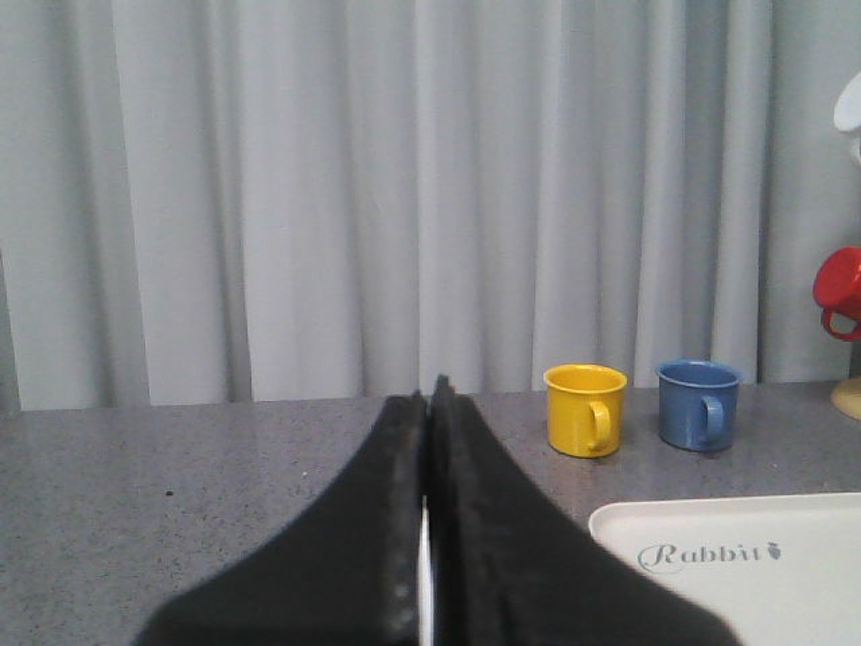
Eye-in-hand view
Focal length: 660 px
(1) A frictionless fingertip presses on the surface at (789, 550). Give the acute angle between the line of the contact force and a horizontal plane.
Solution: 88°
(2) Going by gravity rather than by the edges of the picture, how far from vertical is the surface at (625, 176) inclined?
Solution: 1°
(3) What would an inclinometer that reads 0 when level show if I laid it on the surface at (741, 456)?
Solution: 0°
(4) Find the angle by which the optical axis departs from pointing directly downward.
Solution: 76°
